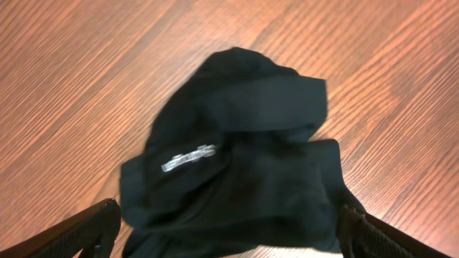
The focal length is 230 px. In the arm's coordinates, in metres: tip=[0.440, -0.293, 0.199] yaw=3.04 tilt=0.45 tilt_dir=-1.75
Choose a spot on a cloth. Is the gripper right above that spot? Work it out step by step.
Cloth: at (233, 187)
Spot straight below the gripper: (224, 165)
Offset right in the image ≈ 0.009 m
Offset up in the image ≈ -0.020 m
Image right, in the arm's axes = (cos(yaw), sin(yaw)) = (cos(3.04), sin(3.04)) = (-0.995, 0.101)
Image up, in the arm's axes = (-sin(yaw), cos(yaw)) = (-0.101, -0.995)
Move = offset right * image right + offset up * image up = 0.009 * (-0.995, 0.101) + (-0.020) * (-0.101, -0.995) = (-0.007, 0.021) m
Goal = tip + move = (0.440, -0.293) + (-0.007, 0.021) = (0.433, -0.272) m
Length of the move = sqrt((-0.007)^2 + 0.021^2) = 0.022 m
Lined up (within 0.02 m)? 0.022 >= 0.02, so no
